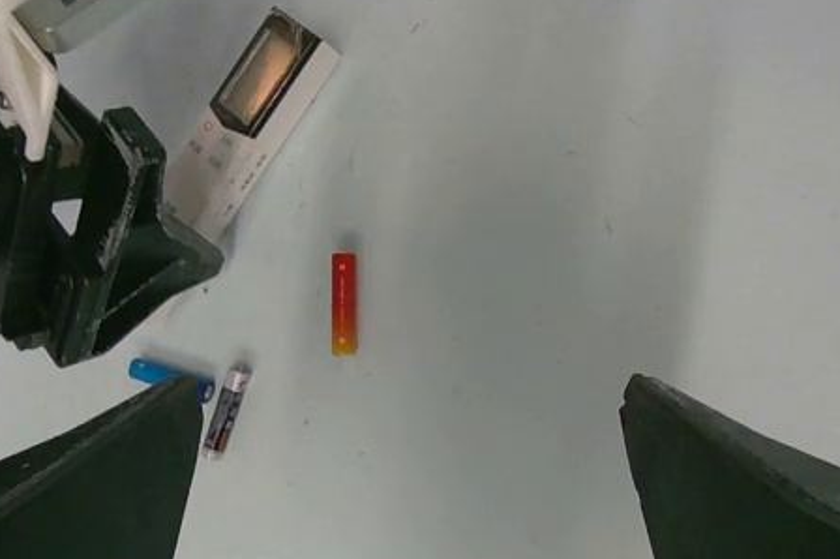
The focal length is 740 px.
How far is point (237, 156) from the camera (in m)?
0.31
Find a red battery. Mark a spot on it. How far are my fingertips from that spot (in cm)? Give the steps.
Where the fingertips would meet: at (409, 391), depth ≈ 14.9 cm
Red battery: at (342, 261), depth ≈ 31.1 cm
Forward = object depth - fingertip depth = 31.1 - 14.9 = 16.2 cm
Right of the fingertips ≈ -3.0 cm
Down from the fingertips ≈ -3.7 cm
Straight-line distance = √(forward² + right² + down²) = √(16.2² + (-3.0)² + (-3.7)²) = 16.9 cm
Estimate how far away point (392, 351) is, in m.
0.31
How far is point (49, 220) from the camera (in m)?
0.23
